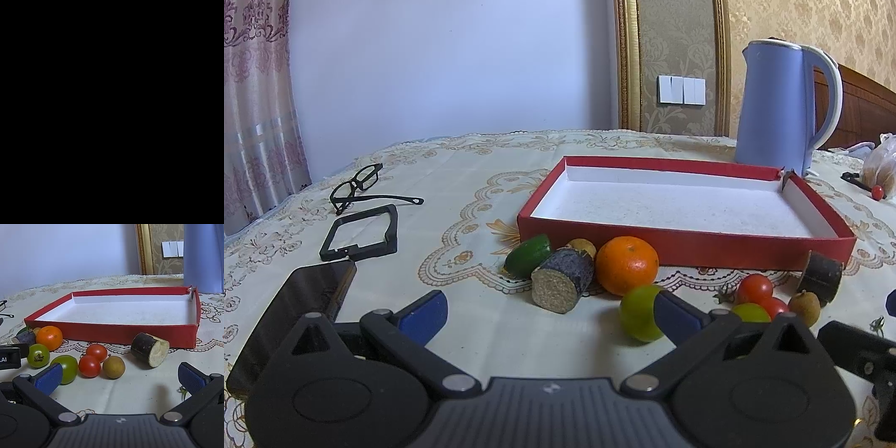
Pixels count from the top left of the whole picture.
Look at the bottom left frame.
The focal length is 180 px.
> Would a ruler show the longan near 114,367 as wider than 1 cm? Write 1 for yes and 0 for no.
1
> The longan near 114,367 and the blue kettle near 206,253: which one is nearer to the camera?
the longan
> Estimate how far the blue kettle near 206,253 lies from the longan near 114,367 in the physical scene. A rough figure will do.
39 cm
